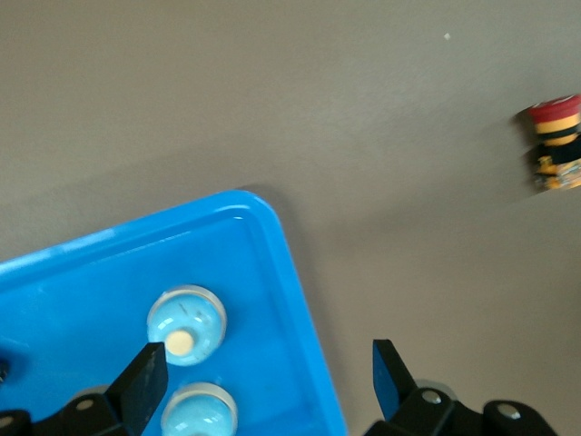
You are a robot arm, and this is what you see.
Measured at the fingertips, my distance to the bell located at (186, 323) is 0.14 m.
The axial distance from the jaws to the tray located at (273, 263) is 0.12 m.
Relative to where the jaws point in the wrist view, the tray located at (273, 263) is 0.01 m up.
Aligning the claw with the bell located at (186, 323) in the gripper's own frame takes 0.07 m left and 0.04 m down.
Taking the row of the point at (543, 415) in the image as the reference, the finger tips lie above it.
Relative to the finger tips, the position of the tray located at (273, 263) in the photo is higher.
